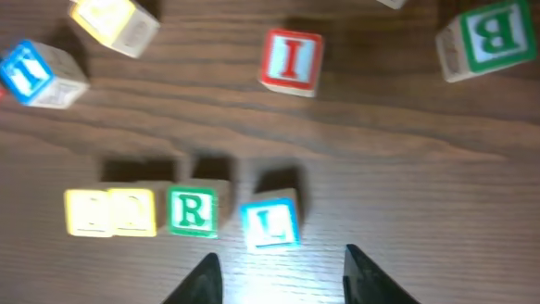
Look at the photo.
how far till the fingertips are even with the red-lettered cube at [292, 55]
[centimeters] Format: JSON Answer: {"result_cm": 9.9}
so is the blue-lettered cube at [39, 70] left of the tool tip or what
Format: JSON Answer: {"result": true}
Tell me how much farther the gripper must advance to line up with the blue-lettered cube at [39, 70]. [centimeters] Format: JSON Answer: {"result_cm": 11.9}
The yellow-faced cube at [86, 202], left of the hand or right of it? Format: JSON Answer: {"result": "left"}
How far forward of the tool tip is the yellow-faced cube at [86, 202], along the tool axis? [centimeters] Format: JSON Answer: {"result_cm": 9.0}
